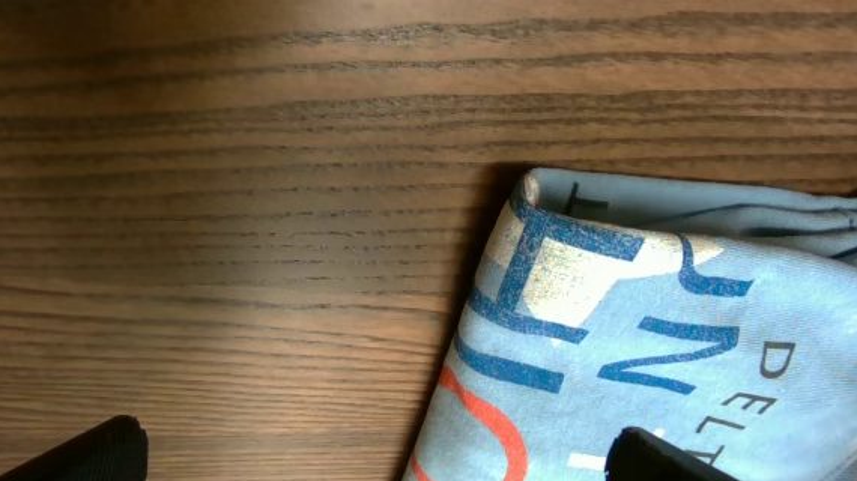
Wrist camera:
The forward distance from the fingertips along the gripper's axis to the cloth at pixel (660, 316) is 2 inches.
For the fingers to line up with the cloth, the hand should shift 3 inches right.
